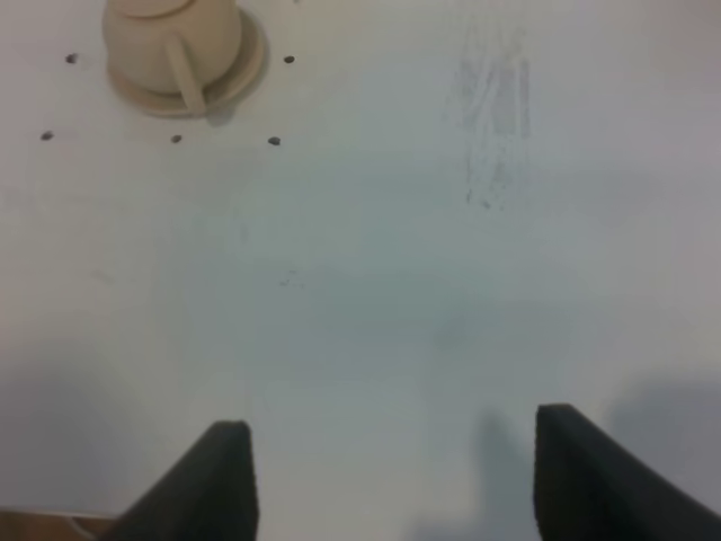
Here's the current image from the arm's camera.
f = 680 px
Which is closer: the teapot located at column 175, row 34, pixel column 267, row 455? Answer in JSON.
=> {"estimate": "pixel column 267, row 455"}
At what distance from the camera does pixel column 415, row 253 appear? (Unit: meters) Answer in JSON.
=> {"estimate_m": 0.392}
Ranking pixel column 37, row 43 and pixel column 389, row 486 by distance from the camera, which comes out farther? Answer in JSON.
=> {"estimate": "pixel column 37, row 43"}
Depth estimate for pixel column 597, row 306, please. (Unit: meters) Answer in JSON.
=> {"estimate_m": 0.371}
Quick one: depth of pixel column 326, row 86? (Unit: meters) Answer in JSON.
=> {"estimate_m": 0.452}
